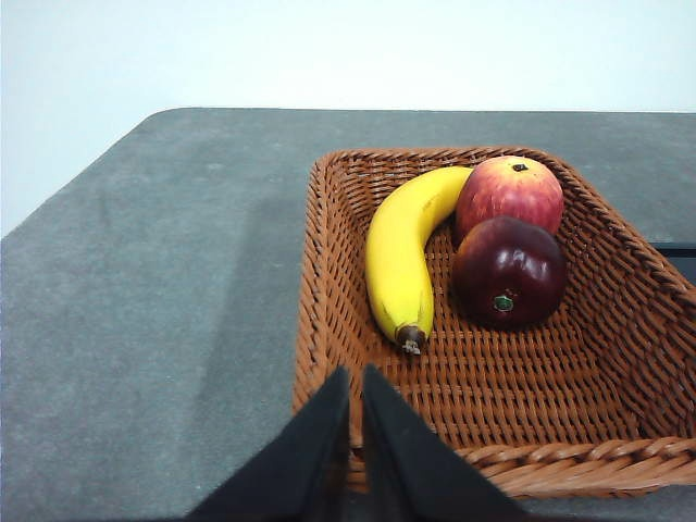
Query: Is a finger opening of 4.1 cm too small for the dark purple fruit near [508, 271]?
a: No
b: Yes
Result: b
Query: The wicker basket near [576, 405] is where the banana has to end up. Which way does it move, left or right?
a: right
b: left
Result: a
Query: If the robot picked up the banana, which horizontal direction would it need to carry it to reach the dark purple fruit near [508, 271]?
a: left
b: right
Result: b
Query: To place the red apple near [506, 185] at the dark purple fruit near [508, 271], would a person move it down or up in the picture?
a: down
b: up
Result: a
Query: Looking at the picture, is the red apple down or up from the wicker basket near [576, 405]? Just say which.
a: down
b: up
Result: b
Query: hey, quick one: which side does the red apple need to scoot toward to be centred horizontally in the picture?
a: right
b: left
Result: b
